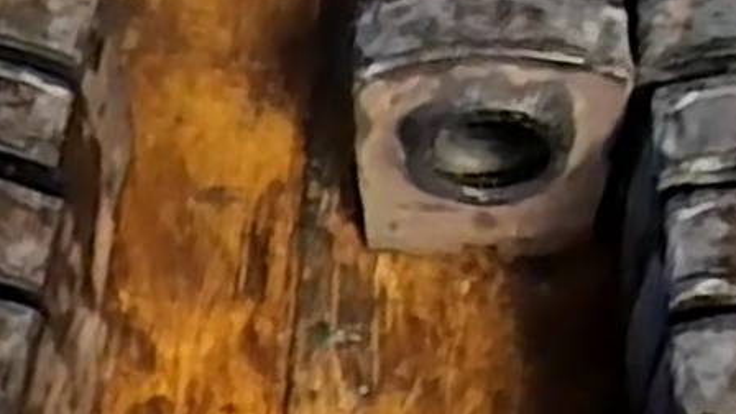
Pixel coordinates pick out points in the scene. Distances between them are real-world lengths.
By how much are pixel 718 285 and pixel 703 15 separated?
188mm

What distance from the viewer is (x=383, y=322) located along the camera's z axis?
851mm

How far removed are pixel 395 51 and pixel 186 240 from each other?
231 millimetres

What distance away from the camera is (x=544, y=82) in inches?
29.45

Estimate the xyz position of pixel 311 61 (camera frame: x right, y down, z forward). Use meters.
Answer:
(-0.043, -0.110, 0.997)

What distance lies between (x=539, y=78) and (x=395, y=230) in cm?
17.0

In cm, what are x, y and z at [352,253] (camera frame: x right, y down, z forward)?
(-1.0, 3.2, 88.3)

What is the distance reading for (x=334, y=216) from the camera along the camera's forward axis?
2.964ft

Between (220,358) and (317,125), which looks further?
(317,125)

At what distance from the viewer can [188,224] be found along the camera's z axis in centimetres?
90.2

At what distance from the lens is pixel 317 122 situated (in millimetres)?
958

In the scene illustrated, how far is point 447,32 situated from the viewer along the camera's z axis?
74.4cm

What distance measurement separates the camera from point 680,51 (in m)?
0.755

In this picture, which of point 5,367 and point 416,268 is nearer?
point 5,367

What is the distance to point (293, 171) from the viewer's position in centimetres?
93.0

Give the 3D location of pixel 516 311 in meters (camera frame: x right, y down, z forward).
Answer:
(0.098, 0.069, 0.862)

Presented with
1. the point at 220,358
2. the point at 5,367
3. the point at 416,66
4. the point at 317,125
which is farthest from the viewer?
the point at 317,125

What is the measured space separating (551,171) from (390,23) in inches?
5.17

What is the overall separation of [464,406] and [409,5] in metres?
0.248

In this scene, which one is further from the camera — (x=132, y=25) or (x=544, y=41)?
(x=132, y=25)

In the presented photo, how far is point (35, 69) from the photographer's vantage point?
2.492ft

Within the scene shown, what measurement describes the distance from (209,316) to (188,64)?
226 millimetres

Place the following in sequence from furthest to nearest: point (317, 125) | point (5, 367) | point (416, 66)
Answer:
1. point (317, 125)
2. point (416, 66)
3. point (5, 367)
